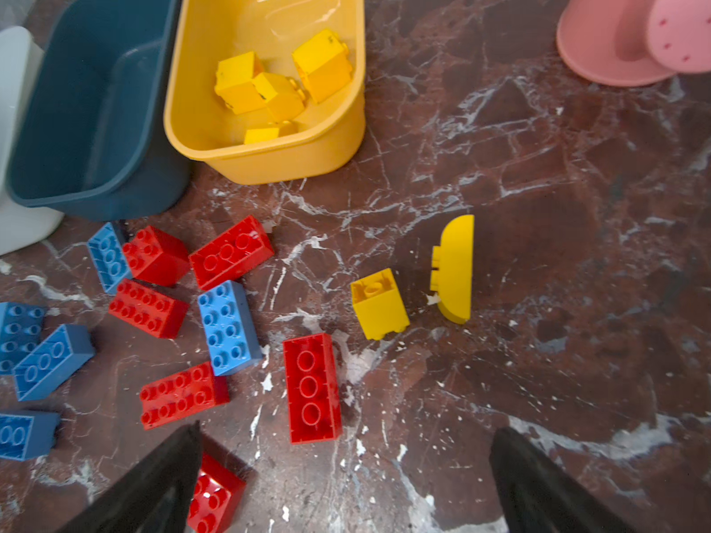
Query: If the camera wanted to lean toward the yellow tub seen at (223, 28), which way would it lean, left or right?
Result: left
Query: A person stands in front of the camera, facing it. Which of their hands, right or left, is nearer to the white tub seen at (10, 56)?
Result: right
